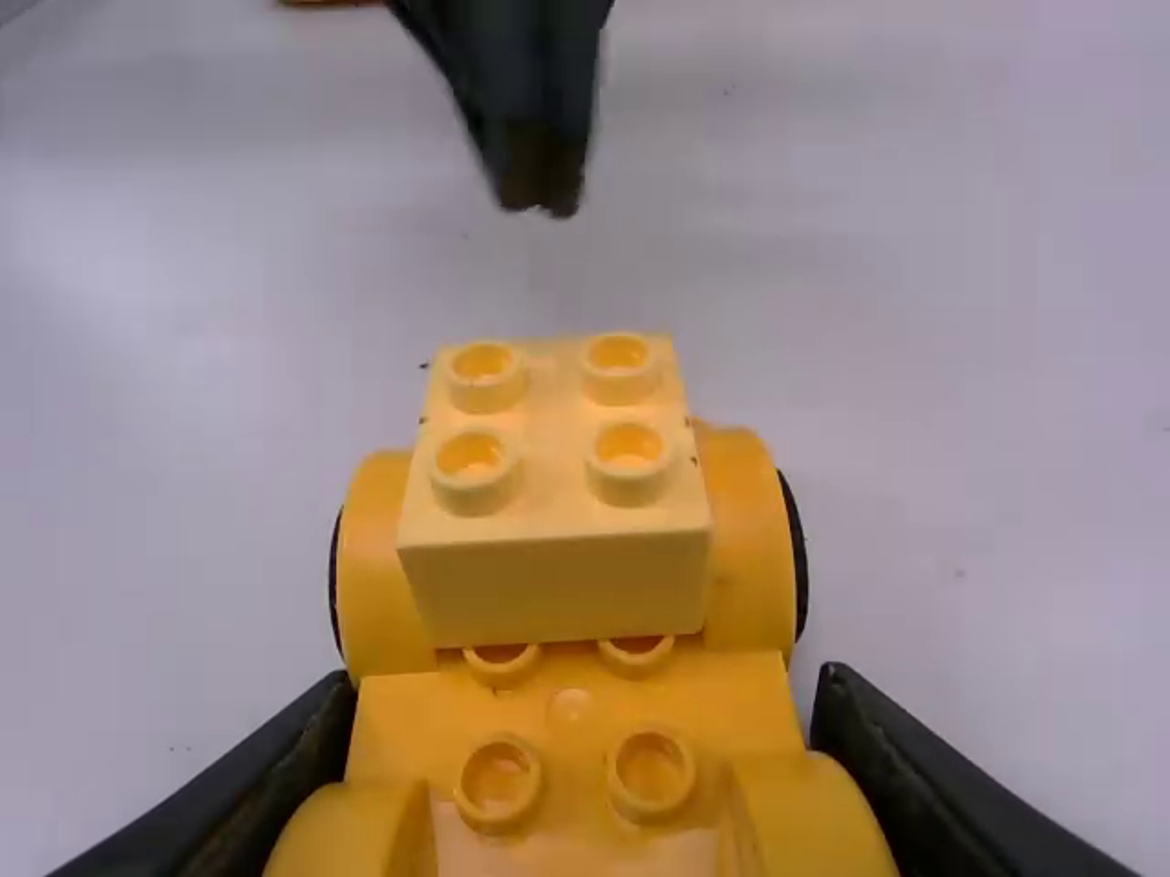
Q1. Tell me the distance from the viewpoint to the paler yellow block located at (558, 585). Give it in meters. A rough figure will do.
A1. 0.07

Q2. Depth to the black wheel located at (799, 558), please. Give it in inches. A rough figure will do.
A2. 4

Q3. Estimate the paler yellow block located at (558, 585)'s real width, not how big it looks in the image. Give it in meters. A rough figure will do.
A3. 0.03

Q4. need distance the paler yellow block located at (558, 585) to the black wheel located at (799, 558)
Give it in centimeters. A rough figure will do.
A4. 4

